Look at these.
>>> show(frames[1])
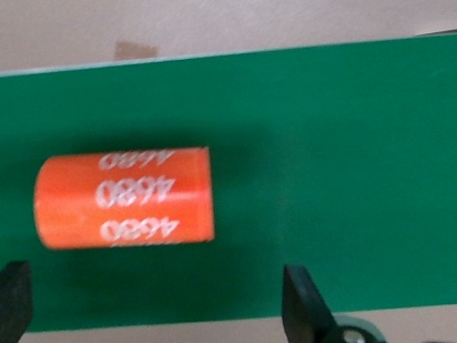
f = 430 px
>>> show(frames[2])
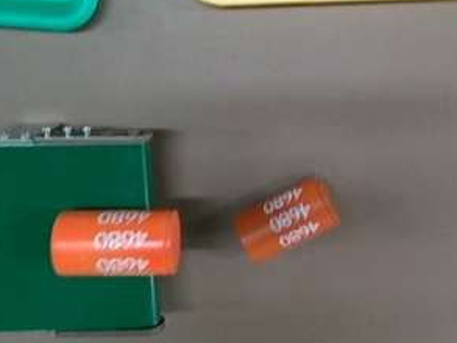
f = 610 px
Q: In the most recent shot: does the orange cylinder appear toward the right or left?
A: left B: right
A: A
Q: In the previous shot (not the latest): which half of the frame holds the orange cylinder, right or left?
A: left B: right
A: A
